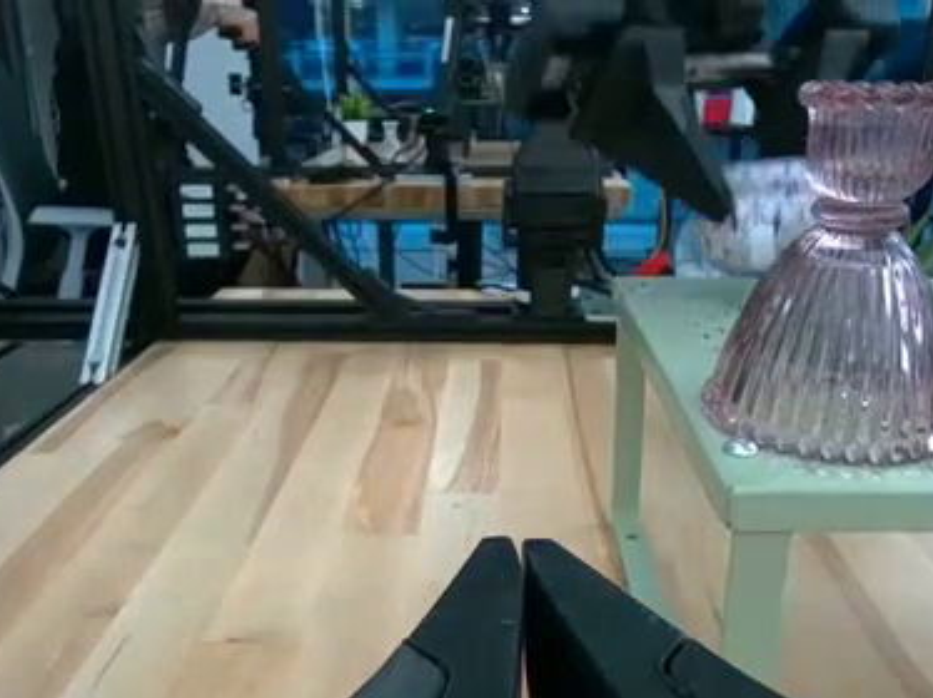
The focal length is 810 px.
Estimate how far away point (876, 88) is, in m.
0.200
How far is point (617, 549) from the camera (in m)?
0.424
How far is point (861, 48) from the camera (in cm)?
34.3
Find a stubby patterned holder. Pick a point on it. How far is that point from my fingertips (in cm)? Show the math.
Where the fingertips would meet: at (538, 583), depth ≈ 10.9 cm
Stubby patterned holder: at (829, 382), depth ≈ 20.9 cm
Ahead = object depth - fingertip depth = 20.9 - 10.9 = 10.0 cm
Right of the fingertips ≈ 8.5 cm
Down from the fingertips ≈ -3.5 cm
Straight-line distance = sqrt(ahead^2 + right^2 + down^2) = sqrt(10.0^2 + 8.5^2 + (-3.5)^2) = 13.6 cm
